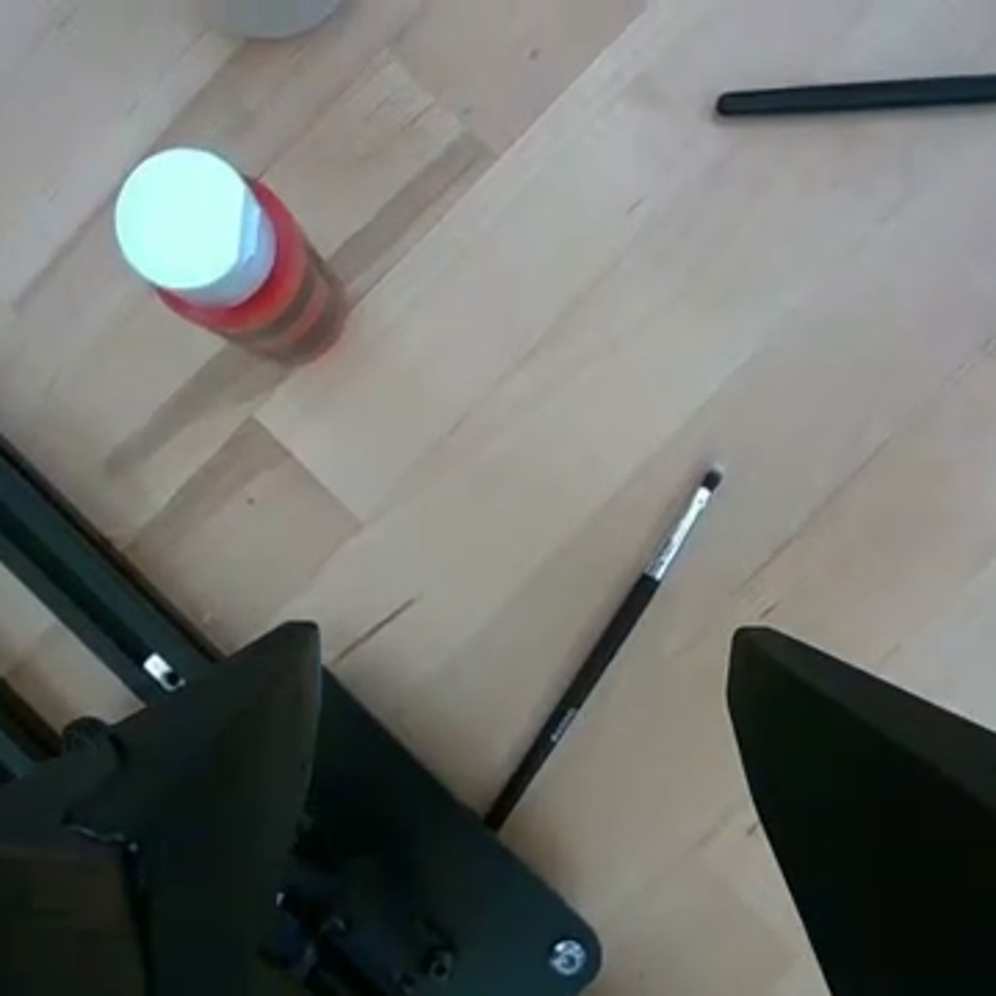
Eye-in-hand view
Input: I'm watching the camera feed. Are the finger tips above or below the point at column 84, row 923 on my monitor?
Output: above
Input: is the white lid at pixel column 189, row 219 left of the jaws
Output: yes
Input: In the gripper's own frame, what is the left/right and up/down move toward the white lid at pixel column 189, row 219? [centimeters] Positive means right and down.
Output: [-5.8, -4.9]
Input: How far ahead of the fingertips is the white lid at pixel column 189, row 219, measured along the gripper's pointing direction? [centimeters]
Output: 8.2
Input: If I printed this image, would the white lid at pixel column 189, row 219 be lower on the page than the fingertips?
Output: no
